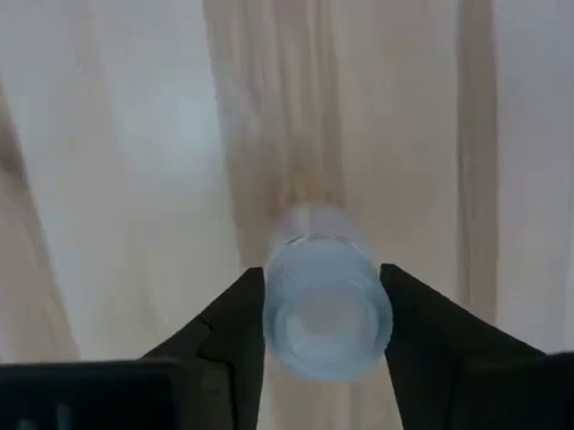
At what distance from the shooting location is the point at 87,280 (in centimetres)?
17.5

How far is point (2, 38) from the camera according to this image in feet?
0.493

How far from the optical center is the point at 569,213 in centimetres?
15.2

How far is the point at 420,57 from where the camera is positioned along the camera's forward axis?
0.466 feet

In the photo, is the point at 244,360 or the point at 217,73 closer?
the point at 244,360

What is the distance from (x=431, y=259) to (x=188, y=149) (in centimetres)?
10.9

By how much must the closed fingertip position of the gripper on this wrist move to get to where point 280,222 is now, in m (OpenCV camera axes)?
(-0.011, -0.017, 0.051)

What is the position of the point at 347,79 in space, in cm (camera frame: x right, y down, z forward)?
(2.3, -5.1, 14.6)

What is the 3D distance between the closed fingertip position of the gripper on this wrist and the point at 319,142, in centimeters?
6.5

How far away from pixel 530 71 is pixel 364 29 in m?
0.062

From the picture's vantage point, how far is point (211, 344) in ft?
0.209

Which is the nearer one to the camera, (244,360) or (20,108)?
(244,360)

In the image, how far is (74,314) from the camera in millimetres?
181

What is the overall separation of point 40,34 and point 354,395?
0.205 metres

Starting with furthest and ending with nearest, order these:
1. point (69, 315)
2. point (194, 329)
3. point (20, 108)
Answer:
point (69, 315), point (20, 108), point (194, 329)

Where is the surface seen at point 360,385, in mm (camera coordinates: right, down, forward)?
(34, 80, 181)

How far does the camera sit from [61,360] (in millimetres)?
188

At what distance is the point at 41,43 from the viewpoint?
0.492 ft

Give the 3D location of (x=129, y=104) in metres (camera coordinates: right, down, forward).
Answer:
(-0.063, -0.044, 0.154)

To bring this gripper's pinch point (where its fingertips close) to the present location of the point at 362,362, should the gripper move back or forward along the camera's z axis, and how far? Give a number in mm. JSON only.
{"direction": "back", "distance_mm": 24}

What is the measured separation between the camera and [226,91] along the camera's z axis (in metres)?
0.150

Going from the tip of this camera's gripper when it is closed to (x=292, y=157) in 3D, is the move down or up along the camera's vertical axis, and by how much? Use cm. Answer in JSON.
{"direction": "up", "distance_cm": 4.3}

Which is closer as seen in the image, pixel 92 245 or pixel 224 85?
pixel 224 85

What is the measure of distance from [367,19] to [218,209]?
92 millimetres

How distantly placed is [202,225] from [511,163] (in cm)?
12.5

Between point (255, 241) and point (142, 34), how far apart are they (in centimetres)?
9.2

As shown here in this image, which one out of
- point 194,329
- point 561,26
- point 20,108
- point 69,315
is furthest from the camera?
point 69,315
